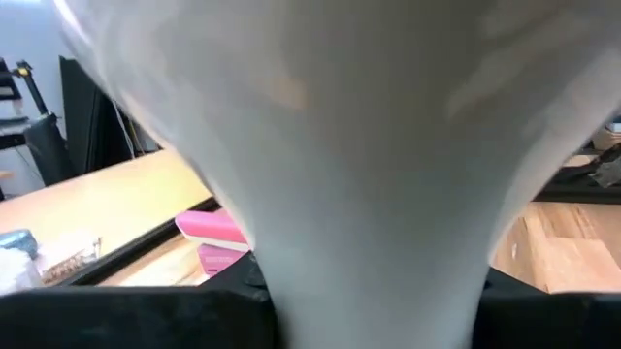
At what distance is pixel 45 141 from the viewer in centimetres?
136.7

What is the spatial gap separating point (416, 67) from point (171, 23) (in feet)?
0.118

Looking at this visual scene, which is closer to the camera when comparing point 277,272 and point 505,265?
point 277,272

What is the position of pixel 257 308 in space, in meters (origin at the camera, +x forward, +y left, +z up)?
(0.047, 0.008, -0.020)

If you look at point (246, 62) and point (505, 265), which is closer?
point (246, 62)

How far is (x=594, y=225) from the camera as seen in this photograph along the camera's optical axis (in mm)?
336

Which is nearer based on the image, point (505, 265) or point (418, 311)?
point (418, 311)

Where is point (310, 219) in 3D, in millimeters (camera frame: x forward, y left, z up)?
(53, 1, -7)

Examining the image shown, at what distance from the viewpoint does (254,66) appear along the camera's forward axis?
0.149ft

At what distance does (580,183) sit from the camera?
0.385 m

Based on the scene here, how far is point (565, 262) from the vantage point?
28.8 cm

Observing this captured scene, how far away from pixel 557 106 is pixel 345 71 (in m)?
0.032

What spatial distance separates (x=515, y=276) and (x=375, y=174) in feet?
0.999

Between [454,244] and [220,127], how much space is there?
43mm

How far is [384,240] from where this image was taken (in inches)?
2.01

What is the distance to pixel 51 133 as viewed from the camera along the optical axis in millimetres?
1393

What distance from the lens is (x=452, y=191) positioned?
0.049m

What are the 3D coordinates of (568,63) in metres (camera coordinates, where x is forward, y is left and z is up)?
(0.044, -0.036, 0.016)

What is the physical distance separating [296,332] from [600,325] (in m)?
0.046

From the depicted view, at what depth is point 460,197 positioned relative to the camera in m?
0.049

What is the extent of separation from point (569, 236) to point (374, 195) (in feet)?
1.251
